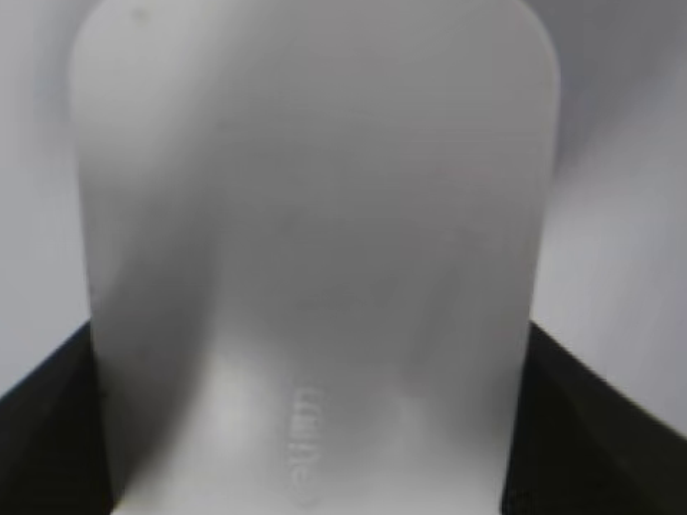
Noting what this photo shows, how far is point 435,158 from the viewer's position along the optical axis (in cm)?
8.7

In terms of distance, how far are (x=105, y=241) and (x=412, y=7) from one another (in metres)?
0.048

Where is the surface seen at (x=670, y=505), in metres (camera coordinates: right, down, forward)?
(0.030, 0.023, 0.069)

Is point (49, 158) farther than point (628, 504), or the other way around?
point (49, 158)

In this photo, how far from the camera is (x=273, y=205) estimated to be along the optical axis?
8.9 centimetres

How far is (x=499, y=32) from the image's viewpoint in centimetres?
8.2

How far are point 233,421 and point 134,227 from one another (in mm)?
31

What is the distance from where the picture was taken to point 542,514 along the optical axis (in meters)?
0.096

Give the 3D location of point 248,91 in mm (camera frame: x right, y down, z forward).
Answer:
(-11, -20, 83)

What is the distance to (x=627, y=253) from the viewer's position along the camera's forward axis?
6.60 inches

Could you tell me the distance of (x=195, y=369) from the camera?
0.097 metres

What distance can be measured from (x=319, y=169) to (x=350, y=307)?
0.063 feet

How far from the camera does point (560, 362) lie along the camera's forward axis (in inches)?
3.91

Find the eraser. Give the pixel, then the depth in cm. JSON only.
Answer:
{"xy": [309, 221], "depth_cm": 9.0}

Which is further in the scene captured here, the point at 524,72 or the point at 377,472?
the point at 377,472

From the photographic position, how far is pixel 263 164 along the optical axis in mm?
86

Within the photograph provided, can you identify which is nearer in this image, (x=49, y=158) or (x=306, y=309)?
(x=306, y=309)

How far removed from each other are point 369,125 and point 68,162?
9.3 centimetres
